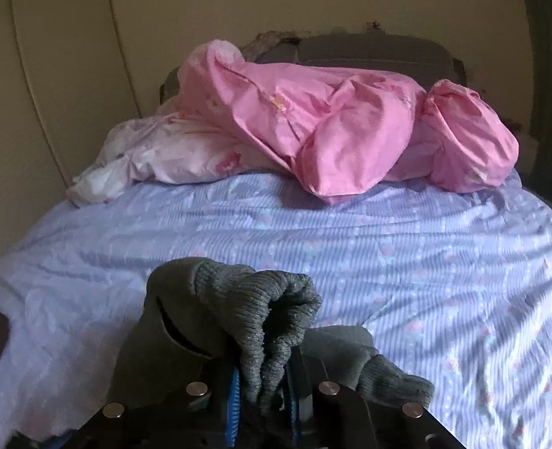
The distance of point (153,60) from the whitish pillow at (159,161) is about 171cm.
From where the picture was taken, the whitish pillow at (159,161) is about 62cm away.
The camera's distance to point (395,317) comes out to 29cm.
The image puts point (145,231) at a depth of 47cm.
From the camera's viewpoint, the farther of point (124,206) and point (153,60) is point (153,60).
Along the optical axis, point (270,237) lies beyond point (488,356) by 17cm.
